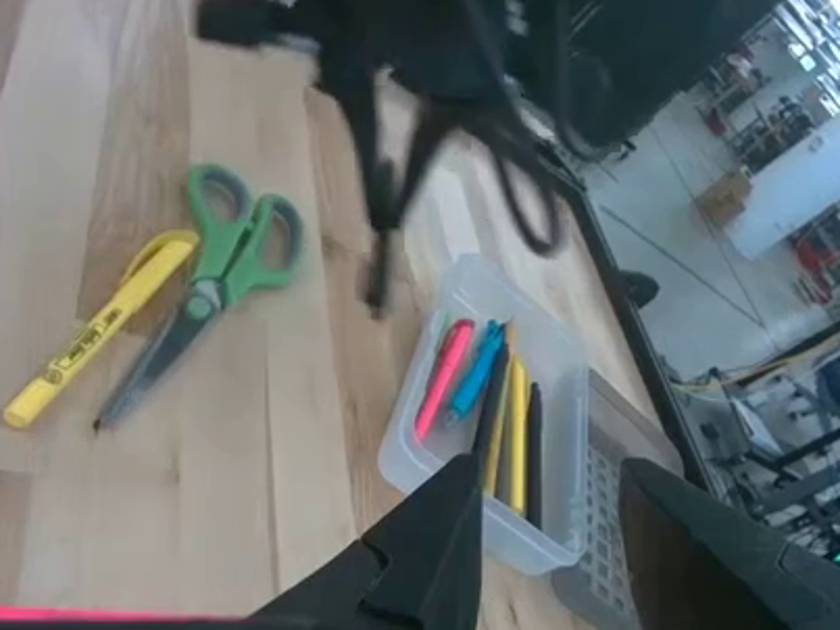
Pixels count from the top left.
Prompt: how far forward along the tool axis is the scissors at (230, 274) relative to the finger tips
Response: 9.7 in more.

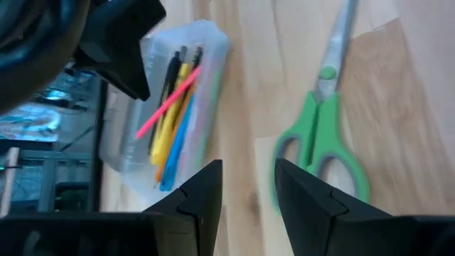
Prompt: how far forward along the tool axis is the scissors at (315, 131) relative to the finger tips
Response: 2.8 in more.

